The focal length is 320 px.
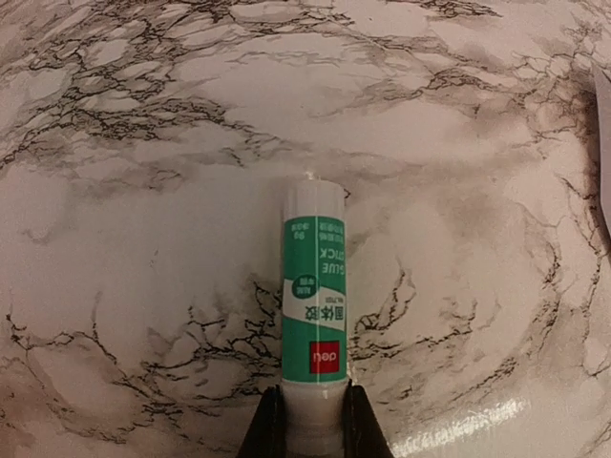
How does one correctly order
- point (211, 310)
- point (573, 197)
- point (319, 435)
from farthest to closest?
point (573, 197) → point (211, 310) → point (319, 435)

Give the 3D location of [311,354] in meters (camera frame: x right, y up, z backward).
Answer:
(0.000, -0.033, -0.085)

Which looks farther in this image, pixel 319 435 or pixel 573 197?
pixel 573 197

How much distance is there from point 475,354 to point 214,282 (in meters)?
0.099

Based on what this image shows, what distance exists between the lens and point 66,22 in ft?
0.479

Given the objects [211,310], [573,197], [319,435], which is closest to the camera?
[319,435]

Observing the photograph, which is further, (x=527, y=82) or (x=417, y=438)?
(x=527, y=82)

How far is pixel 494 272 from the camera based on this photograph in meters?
0.114

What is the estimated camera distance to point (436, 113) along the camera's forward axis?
13.3 cm

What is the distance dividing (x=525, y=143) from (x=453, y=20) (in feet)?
0.306

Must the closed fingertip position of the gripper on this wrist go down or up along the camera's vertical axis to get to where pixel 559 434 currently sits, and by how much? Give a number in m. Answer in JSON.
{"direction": "down", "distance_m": 0.036}

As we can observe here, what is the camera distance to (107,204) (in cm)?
11.2

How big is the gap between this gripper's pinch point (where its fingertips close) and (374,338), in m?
0.030

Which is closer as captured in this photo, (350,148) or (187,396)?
(187,396)

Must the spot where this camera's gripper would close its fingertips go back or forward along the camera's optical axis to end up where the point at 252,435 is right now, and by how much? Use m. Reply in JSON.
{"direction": "back", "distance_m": 0.027}

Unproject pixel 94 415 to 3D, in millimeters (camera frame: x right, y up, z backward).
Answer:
(-82, -68, -90)

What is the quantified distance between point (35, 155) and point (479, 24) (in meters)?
0.269

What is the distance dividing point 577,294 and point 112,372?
198 millimetres

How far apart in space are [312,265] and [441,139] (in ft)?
0.278

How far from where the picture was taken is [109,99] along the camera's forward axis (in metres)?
0.127

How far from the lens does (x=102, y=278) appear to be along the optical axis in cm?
10.4

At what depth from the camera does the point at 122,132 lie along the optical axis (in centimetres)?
12.2

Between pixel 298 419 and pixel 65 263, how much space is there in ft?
0.351

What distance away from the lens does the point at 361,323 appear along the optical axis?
0.348 ft

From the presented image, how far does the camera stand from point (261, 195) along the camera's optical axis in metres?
0.117

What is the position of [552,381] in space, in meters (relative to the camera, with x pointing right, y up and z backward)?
(0.103, -0.062, -0.102)

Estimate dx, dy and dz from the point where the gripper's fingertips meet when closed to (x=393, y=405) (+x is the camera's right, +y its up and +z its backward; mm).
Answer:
(27, -5, -6)
